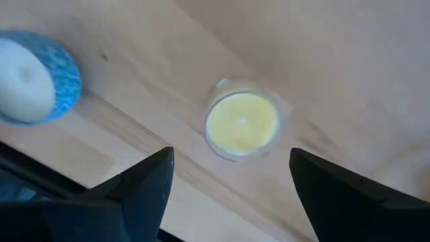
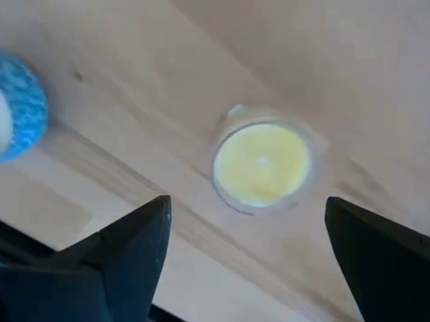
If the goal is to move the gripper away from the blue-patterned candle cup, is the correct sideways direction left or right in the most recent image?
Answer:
right
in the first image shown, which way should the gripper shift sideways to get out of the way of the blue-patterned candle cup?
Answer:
right
